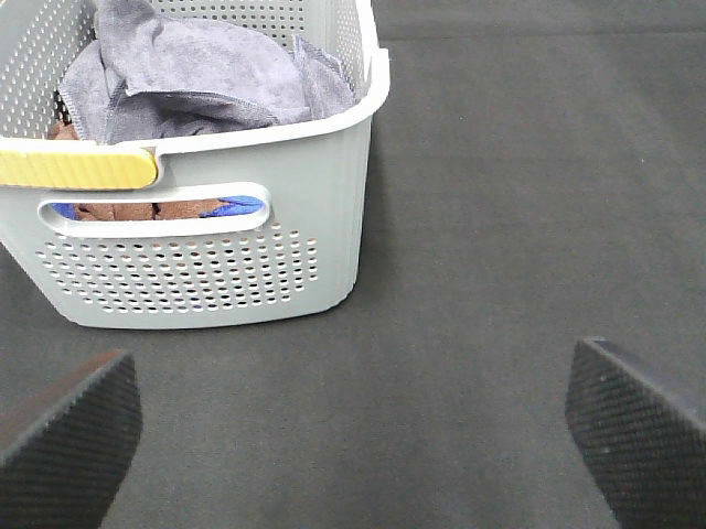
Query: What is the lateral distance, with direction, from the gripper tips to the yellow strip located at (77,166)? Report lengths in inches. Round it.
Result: left by 5
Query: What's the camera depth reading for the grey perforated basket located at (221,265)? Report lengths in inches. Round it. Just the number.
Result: 14
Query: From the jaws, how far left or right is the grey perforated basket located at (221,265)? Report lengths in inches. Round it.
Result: left by 3
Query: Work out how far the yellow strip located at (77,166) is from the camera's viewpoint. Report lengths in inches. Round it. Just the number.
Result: 10
